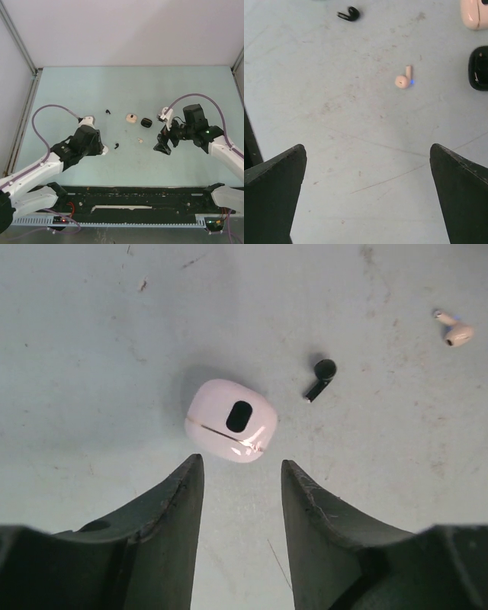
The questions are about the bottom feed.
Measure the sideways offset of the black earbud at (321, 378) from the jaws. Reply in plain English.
5.3 cm to the right, roughly.
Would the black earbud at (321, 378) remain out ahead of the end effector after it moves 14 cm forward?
no
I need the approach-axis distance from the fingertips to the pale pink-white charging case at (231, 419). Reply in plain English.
4.4 cm more.
